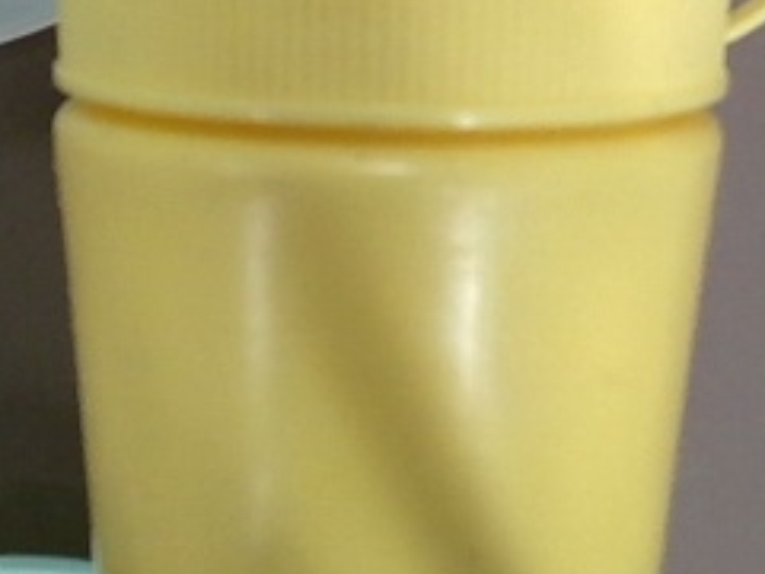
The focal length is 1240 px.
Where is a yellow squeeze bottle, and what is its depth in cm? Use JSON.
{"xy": [396, 33], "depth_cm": 7.3}
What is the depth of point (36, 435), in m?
0.289
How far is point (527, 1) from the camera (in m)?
0.075
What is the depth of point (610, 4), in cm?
7.8
